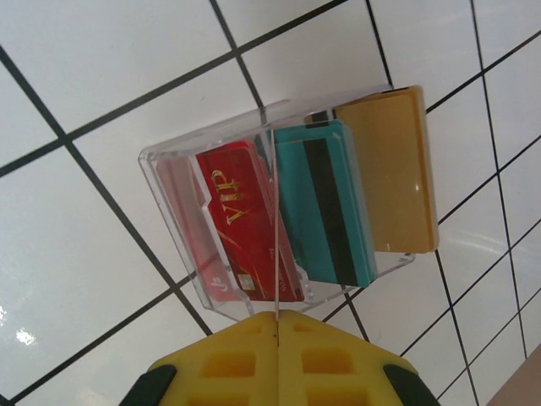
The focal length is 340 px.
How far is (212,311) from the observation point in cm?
21.4

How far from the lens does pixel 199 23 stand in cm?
17.4

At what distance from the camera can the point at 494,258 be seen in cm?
35.4

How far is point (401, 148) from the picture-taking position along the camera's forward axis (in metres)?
0.160

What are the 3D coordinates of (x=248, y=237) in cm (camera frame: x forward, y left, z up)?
(16.8, 1.1, -1.5)

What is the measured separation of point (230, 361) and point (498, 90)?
1.113 feet

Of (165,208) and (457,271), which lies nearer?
(165,208)

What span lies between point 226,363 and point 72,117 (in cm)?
14.4

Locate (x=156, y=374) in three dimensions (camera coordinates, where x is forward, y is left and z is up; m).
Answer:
(0.061, 0.021, -0.031)

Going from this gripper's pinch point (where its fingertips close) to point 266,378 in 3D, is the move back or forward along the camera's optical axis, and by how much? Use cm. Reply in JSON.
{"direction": "back", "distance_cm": 3.4}

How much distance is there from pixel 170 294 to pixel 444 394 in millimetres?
345

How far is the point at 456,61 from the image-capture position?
0.265m

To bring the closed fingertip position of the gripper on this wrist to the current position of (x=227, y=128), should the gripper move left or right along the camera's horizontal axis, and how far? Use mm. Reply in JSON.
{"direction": "left", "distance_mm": 24}

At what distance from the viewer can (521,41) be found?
295 millimetres

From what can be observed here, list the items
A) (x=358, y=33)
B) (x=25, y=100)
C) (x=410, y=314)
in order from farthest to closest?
(x=410, y=314) > (x=358, y=33) > (x=25, y=100)

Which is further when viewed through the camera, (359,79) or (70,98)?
(359,79)

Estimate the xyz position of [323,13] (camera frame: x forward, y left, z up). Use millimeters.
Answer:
(204, -33, 119)

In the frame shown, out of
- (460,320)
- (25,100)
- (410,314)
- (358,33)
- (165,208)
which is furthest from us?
(460,320)

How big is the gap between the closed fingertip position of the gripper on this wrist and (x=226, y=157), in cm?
8.5

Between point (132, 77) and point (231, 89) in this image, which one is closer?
point (132, 77)

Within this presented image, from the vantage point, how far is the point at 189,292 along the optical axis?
205mm

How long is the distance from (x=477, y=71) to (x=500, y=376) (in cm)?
38.0

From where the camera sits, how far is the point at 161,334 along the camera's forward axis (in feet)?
0.663

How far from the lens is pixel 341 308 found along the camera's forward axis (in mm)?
267

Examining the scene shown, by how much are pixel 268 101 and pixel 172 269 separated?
11.5 cm

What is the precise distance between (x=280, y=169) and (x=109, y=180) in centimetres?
8.8

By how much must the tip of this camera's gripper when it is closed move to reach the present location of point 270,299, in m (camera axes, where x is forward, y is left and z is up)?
(0.092, 0.002, -0.017)
